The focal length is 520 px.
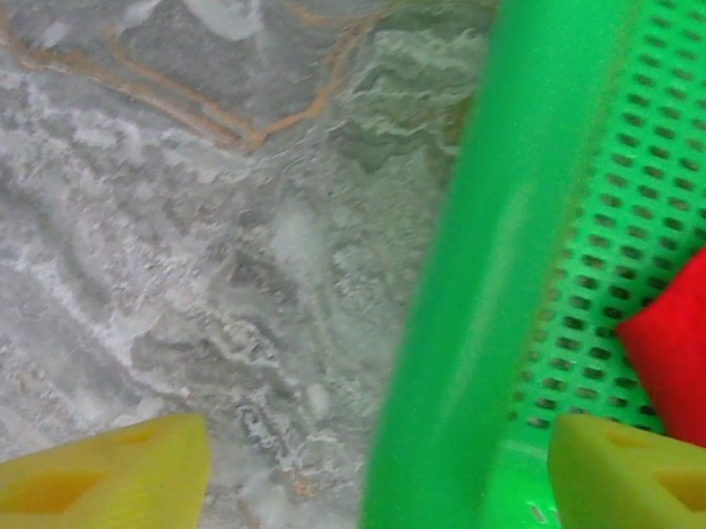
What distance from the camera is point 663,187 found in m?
0.161

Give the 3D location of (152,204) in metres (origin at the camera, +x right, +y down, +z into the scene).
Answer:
(-0.055, -0.016, 0.143)

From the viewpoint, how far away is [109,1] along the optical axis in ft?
0.453

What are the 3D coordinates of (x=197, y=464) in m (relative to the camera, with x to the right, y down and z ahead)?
(-0.028, 0.035, 0.093)

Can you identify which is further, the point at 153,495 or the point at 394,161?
the point at 394,161

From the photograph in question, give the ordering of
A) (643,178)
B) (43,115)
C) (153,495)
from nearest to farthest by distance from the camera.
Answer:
1. (153,495)
2. (43,115)
3. (643,178)

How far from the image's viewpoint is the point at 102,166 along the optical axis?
14.0 cm

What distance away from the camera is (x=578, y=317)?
158 millimetres

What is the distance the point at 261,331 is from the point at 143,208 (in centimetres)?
4.7

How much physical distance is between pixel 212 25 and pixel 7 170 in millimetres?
67

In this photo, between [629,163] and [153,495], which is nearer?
[153,495]

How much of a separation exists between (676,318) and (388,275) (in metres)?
0.086

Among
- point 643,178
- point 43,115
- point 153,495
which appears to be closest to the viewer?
point 153,495

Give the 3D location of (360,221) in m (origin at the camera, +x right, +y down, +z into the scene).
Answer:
(0.002, -0.013, 0.151)

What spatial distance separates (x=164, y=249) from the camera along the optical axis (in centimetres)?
14.4

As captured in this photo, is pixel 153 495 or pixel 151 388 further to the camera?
pixel 151 388

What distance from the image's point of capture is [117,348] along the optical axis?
143 millimetres

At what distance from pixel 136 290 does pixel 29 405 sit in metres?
0.041

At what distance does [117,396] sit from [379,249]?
0.084 metres

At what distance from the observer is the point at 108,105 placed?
0.140 m

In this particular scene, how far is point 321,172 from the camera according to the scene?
149mm

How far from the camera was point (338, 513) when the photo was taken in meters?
0.155

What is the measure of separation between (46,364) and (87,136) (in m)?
0.062
